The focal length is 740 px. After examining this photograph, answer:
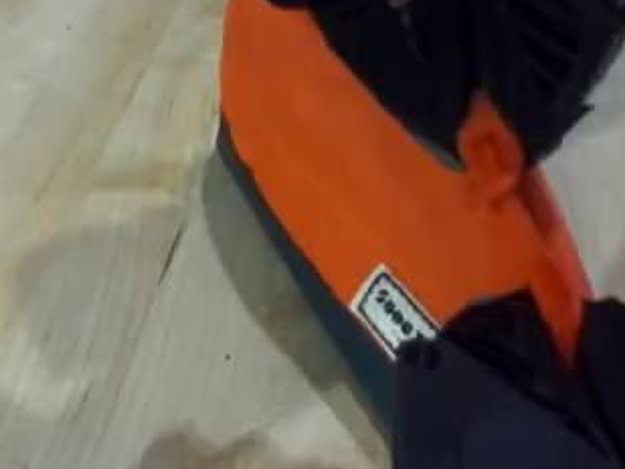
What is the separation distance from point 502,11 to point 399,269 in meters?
0.101

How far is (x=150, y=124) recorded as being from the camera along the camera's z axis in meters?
0.368

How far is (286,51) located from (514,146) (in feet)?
0.367

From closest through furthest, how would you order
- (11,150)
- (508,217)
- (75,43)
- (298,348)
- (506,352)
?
(506,352) < (508,217) < (298,348) < (11,150) < (75,43)

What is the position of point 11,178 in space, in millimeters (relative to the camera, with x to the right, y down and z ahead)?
(-133, -24, 342)

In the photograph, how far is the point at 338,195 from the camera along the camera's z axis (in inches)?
9.58

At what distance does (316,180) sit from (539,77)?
11.4cm

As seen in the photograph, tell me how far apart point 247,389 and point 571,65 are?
0.171 metres

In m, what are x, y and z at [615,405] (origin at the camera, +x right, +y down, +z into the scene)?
(0.064, 0.036, 0.149)

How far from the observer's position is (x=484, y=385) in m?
0.147

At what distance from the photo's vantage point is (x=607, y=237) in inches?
12.46

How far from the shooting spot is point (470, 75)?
0.170 meters

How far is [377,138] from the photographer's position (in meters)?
0.224

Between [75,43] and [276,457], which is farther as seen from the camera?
[75,43]

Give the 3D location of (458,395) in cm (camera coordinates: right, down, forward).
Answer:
(2.9, 3.2, 14.5)

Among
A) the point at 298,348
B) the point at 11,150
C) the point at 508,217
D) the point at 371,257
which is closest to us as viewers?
the point at 508,217

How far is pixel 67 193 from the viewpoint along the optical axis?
33.6cm

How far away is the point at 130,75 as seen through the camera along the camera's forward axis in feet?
1.294

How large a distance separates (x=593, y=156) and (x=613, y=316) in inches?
7.95

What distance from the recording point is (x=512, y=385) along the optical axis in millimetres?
150

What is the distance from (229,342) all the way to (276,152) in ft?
0.241

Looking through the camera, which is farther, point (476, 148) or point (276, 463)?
point (276, 463)

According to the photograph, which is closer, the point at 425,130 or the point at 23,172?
the point at 425,130
